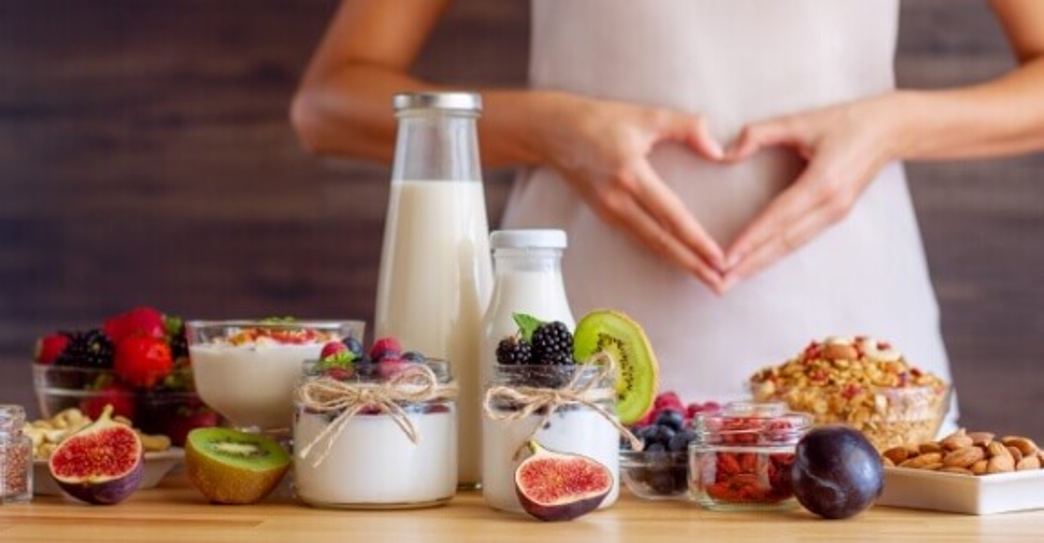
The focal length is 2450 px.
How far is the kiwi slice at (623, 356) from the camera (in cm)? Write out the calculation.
Endpoints: (582, 317), (652, 408)
Real span ≈ 6.6 cm
Span in pixels = √((652 - 582)² + (408 - 317)²) = 115 px
Distance from the camera = focal length · real span / span in pixels = 2450 · 6.6 / 115 = 140.6 cm
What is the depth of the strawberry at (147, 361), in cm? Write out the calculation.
Endpoints: (113, 361), (173, 361)
Real span ≈ 3.9 cm
Span in pixels = 173 - 113 = 60 px
Distance from the camera = focal length · real span / span in pixels = 2450 · 3.9 / 60 = 159.2 cm
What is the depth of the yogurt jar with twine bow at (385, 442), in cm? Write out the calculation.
Endpoints: (292, 433), (458, 433)
Real span ≈ 9.2 cm
Span in pixels = 458 - 292 = 166 px
Distance from the camera = focal length · real span / span in pixels = 2450 · 9.2 / 166 = 135.8 cm
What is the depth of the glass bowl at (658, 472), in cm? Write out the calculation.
Endpoints: (620, 475), (688, 475)
Real span ≈ 4.0 cm
Span in pixels = 688 - 620 = 68 px
Distance from the camera = focal length · real span / span in pixels = 2450 · 4.0 / 68 = 144.1 cm
